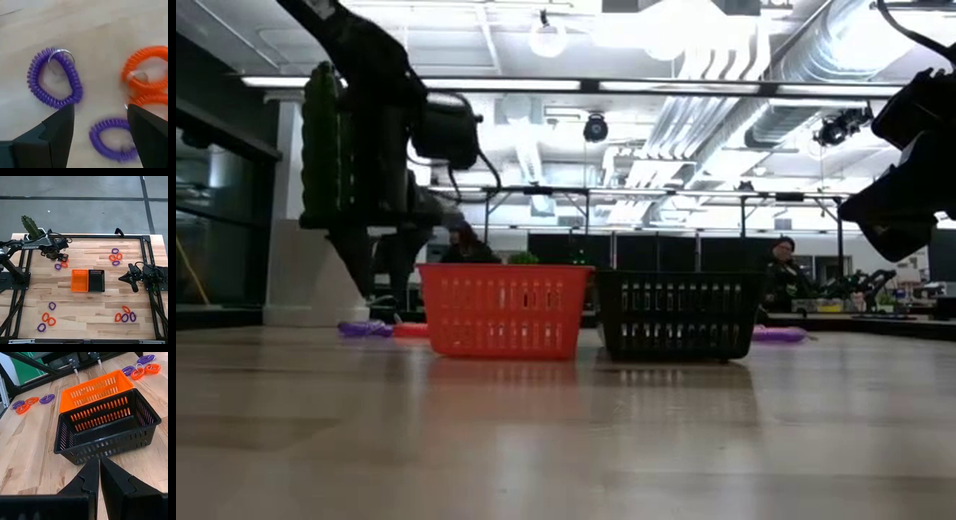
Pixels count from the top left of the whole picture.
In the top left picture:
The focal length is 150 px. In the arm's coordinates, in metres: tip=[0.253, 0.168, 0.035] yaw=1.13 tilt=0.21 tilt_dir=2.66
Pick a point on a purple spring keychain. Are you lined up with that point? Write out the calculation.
Purple spring keychain: at (111, 139)
Where the gripper would land: (100, 98)
Error right in the picture ≈ 0.013 m
Error up in the picture ≈ -0.045 m
Picture right, in the arm's axes = (cos(yaw), sin(yaw)) = (cos(1.13), sin(1.13)) = (0.427, 0.904)
Picture up, in the arm's axes = (-sin(yaw), cos(yaw)) = (-0.904, 0.427)
Move = error right × picture right + error up × picture up = 0.013 × (0.427, 0.904) + (-0.045) × (-0.904, 0.427) = (0.046, -0.007) m
Target = tip + move = (0.253, 0.168) + (0.046, -0.007) = (0.299, 0.161) m
Distance to move = √(0.046² + (-0.007)²) = 0.047 m
Lined up (within 0.02 m)? 0.047 ≥ 0.02, so no
